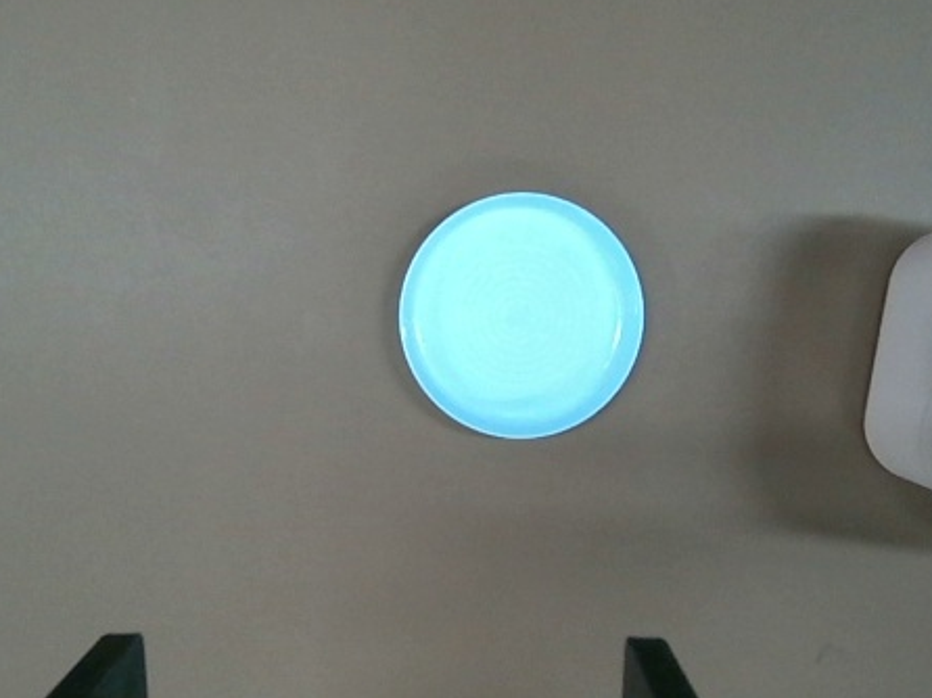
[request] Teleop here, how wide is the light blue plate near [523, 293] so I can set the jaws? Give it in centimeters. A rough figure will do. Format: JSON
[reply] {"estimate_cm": 19}
